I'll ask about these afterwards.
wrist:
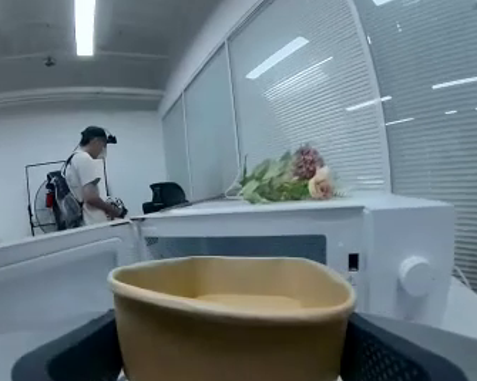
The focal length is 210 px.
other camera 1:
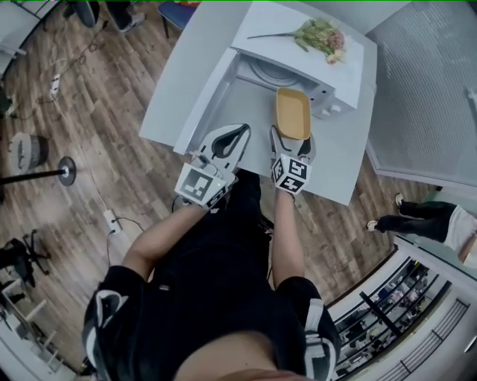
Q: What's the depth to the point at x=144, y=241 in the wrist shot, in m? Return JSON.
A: {"value_m": 0.37}
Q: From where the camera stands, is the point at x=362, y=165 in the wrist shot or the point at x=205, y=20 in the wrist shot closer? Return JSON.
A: {"value": "point at x=362, y=165 in the wrist shot"}
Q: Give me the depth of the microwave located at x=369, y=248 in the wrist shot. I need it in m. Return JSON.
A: {"value_m": 0.23}
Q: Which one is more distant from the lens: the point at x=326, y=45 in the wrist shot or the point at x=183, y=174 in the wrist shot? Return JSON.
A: {"value": "point at x=183, y=174 in the wrist shot"}
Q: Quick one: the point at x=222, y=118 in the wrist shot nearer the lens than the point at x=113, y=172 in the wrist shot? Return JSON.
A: {"value": true}
